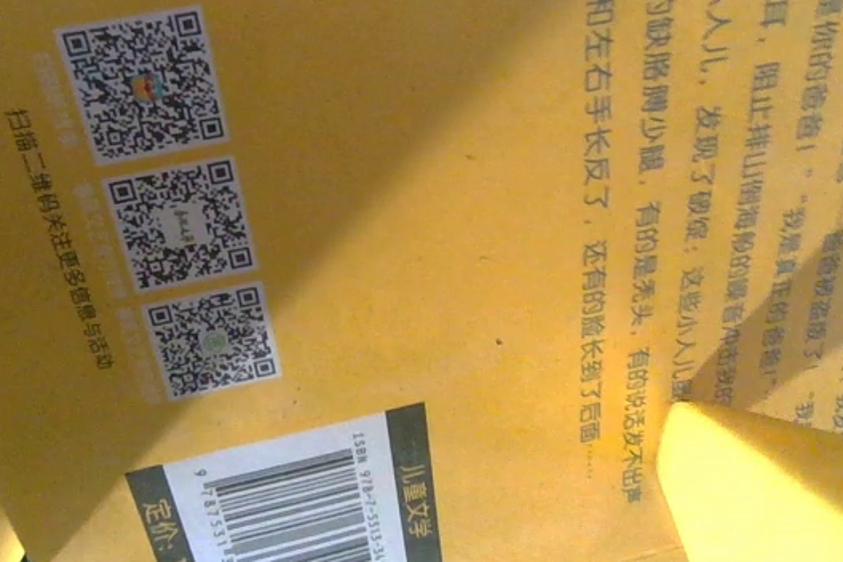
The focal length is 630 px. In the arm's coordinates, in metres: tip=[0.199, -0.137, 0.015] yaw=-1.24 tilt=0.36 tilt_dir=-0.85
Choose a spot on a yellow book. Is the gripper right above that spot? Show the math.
Yellow book: at (334, 166)
Where the gripper would land: (349, 431)
Offset right in the picture ~ -0.006 m
Offset up in the picture ~ 0.044 m
Picture right, in the arm's axes = (cos(yaw), sin(yaw)) = (cos(-1.24), sin(-1.24)) = (0.325, -0.946)
Picture up, in the arm's axes = (-sin(yaw), cos(yaw)) = (0.946, 0.325)
Move = offset right * picture right + offset up * picture up = -0.006 * (0.325, -0.946) + 0.044 * (0.946, 0.325) = (0.040, 0.020) m
Goal = tip + move = (0.199, -0.137) + (0.040, 0.020) = (0.239, -0.117) m
Length of the move = sqrt(0.040**2 + 0.020**2) = 0.045 m
Lined up (within 0.02 m)? 0.045 >= 0.02, so no
